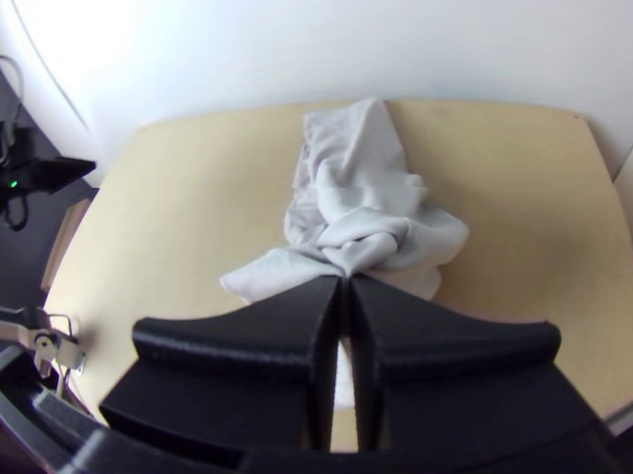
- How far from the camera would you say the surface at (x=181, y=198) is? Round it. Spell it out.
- fifty-seven centimetres
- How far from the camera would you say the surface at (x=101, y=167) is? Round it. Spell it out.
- one hundred twenty centimetres
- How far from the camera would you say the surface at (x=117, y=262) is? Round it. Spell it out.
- fifty-four centimetres
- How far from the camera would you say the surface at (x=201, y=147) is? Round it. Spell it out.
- sixty-four centimetres
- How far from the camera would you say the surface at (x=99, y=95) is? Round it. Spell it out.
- seventy-six centimetres
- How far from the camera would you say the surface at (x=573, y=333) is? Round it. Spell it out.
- twenty-five centimetres
